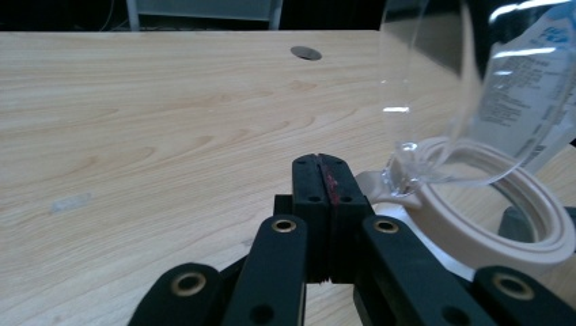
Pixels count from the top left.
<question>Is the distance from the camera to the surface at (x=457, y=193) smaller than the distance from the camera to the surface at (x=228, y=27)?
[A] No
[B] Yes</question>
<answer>[B] Yes</answer>
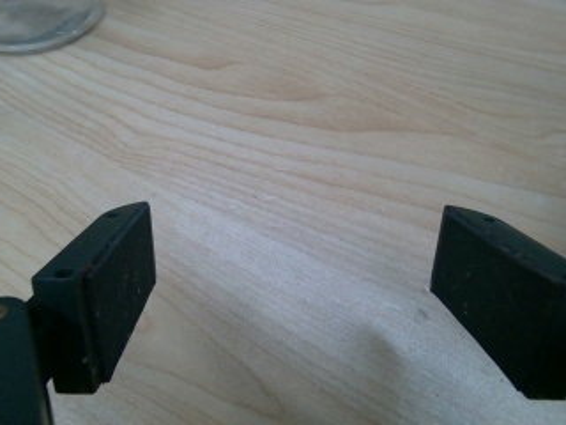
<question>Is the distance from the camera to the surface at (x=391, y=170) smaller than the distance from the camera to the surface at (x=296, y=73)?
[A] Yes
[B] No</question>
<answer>[A] Yes</answer>
